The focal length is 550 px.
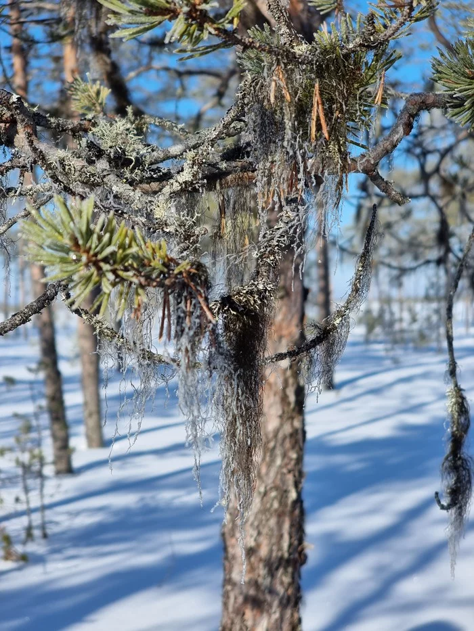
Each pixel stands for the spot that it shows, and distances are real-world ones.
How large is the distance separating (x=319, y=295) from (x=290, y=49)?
31.7 feet

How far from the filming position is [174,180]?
1.41 metres

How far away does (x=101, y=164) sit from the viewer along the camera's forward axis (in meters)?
1.44

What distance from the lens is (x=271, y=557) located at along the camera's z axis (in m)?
2.83

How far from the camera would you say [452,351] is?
211 centimetres

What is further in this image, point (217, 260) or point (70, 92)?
point (70, 92)

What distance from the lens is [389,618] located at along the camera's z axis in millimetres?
4199

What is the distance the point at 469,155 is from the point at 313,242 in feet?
23.7

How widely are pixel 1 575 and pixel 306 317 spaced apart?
392 cm

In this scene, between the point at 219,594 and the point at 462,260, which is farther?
the point at 219,594

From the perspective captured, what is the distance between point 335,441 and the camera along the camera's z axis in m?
7.88

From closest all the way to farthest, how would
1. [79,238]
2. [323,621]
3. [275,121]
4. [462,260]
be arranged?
1. [79,238]
2. [275,121]
3. [462,260]
4. [323,621]

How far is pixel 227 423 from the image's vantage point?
52.3 inches

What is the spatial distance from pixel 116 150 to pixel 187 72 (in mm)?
2941

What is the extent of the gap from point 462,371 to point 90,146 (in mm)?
9626

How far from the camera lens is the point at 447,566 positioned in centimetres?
479

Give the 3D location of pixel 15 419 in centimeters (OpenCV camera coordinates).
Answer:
(-378, 178, 946)

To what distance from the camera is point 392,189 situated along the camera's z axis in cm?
165

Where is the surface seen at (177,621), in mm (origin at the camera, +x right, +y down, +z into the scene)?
(-459, 2350, 4250)

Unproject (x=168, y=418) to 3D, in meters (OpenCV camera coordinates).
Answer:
(-1.23, 1.87, 10.06)

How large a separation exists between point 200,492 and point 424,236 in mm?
15976

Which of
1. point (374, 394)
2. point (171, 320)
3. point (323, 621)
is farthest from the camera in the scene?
point (374, 394)

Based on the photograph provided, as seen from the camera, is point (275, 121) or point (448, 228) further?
point (448, 228)
